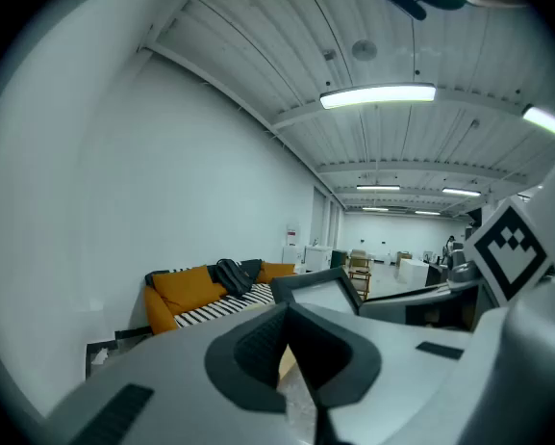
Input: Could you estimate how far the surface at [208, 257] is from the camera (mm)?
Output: 1503 mm
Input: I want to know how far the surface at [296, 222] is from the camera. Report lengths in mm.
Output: 2766 mm
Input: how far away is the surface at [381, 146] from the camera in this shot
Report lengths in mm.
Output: 2268 mm
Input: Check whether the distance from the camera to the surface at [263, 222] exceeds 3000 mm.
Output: Nope
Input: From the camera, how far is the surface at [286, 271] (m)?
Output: 1.899 m
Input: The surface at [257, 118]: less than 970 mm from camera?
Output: Nope
